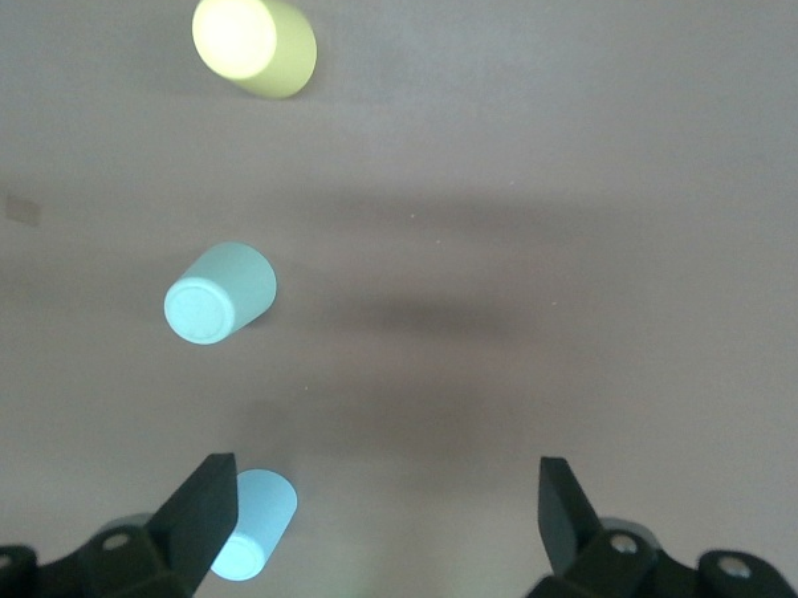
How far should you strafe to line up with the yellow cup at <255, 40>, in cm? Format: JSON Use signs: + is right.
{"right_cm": -10.2}
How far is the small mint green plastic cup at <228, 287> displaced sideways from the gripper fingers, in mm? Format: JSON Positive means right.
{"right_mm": -143}
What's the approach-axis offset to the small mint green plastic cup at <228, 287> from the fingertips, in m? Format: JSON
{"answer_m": 0.245}
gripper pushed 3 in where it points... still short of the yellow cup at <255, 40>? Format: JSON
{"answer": true}
